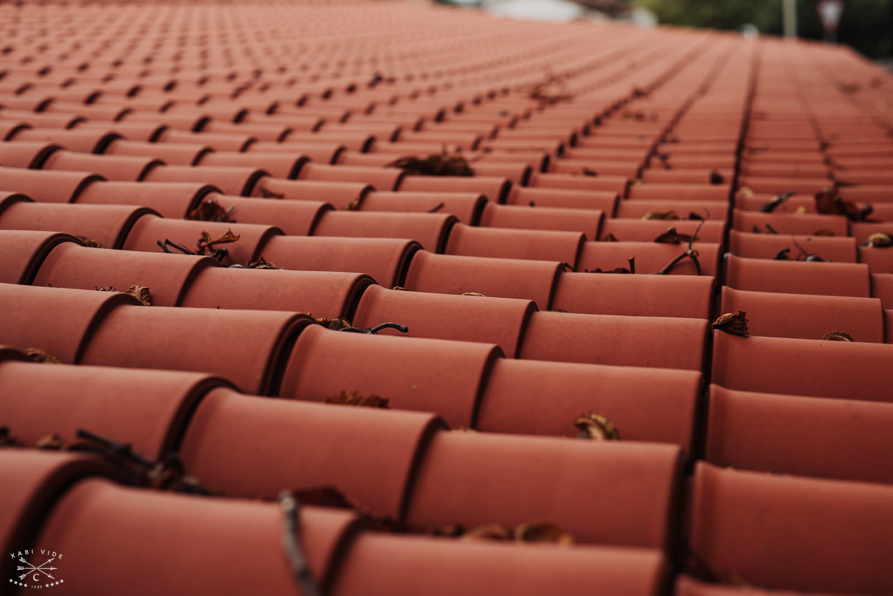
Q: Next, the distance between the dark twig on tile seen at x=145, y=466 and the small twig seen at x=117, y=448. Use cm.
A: 3.3 cm
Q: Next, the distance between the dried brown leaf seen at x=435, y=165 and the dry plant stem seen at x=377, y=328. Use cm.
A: 97.4 cm
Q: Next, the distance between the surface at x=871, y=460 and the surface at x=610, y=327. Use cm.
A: 38.8 cm
